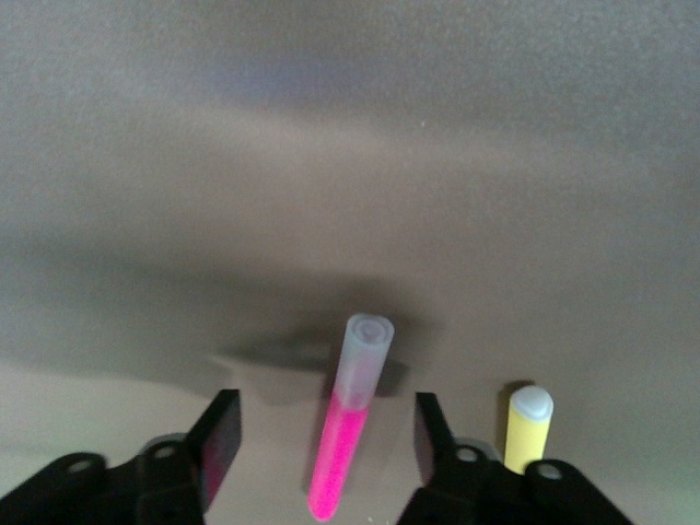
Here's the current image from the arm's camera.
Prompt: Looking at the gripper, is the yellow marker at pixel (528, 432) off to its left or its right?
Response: From what I can see, right.

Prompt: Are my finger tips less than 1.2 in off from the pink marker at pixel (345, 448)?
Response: Yep

